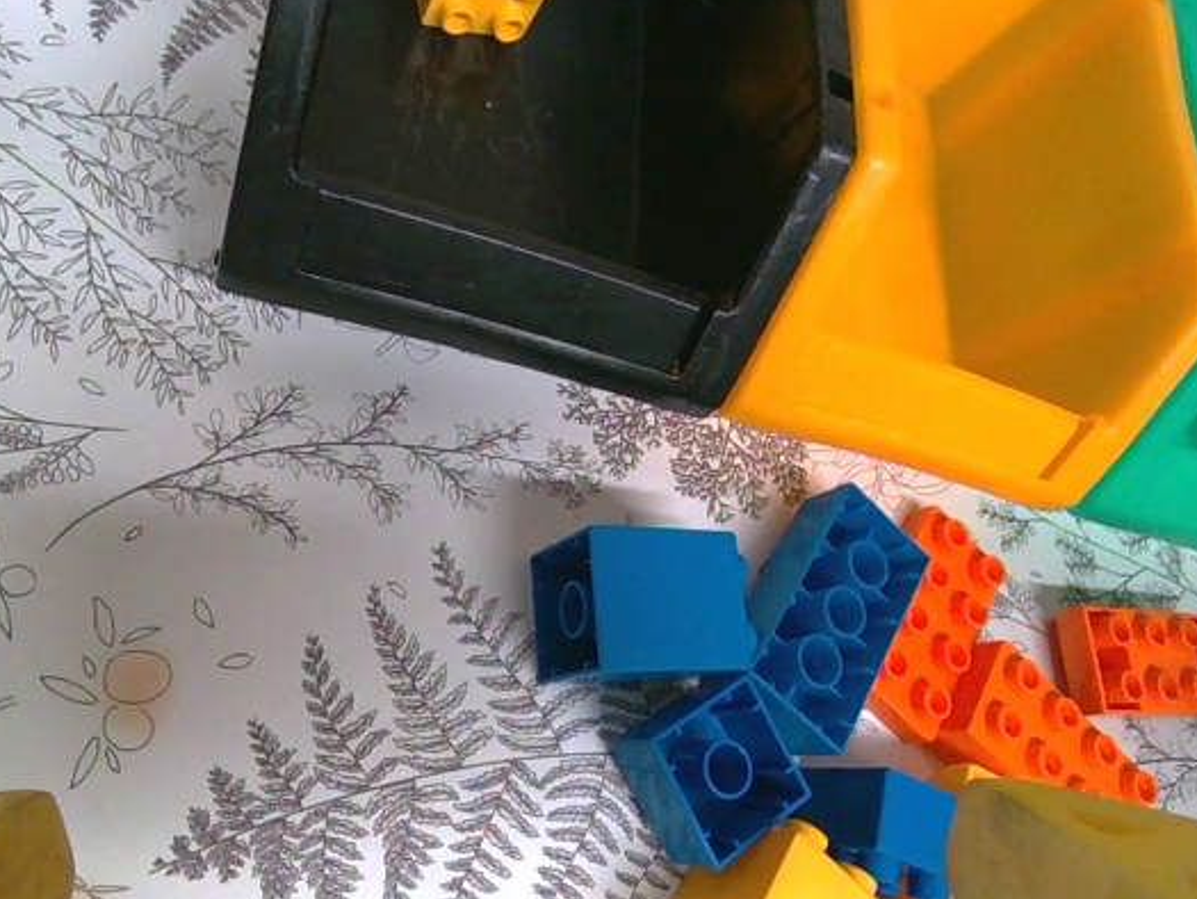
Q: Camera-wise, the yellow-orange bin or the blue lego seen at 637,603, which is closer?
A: blue lego
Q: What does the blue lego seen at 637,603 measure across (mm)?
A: 32
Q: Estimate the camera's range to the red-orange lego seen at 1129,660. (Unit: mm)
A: 261
